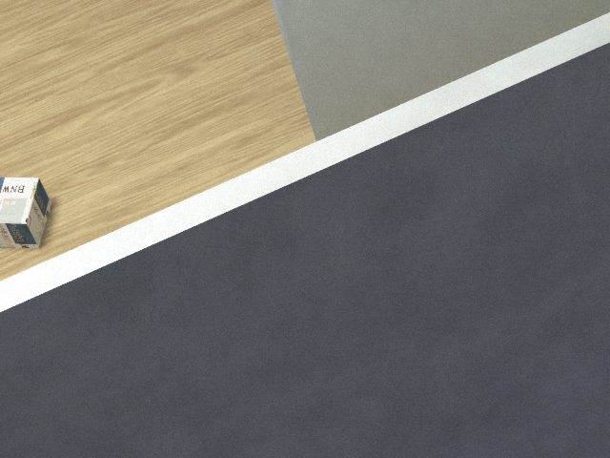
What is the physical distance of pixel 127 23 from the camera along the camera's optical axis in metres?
1.93

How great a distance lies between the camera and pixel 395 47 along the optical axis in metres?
1.74

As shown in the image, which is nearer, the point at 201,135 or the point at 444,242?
the point at 444,242

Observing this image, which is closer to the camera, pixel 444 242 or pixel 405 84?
pixel 444 242

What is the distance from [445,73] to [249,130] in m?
0.17

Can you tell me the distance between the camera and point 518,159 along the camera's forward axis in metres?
1.35

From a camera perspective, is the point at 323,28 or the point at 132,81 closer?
the point at 323,28

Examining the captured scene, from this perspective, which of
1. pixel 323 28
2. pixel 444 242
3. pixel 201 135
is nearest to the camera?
pixel 444 242

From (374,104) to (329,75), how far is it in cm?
5.3

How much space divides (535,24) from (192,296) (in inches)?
19.99

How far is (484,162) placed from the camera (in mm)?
1343

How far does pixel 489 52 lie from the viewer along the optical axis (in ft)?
5.76

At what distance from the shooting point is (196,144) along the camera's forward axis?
1.84 metres

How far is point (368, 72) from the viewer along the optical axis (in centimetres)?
175.4

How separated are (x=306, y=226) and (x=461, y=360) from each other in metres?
0.21

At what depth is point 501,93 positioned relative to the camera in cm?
130.3

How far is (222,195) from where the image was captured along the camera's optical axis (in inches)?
51.05

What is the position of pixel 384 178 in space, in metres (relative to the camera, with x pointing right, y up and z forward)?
(0.046, 0.029, 1.320)

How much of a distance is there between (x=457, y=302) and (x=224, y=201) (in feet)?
0.69

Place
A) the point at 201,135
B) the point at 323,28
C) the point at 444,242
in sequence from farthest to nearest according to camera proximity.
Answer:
the point at 201,135 > the point at 323,28 > the point at 444,242

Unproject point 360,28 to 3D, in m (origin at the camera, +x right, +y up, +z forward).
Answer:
(0.042, 0.150, 1.713)

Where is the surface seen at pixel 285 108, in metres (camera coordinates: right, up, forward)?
(-0.016, 0.097, 1.844)

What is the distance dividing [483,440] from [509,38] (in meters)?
0.34
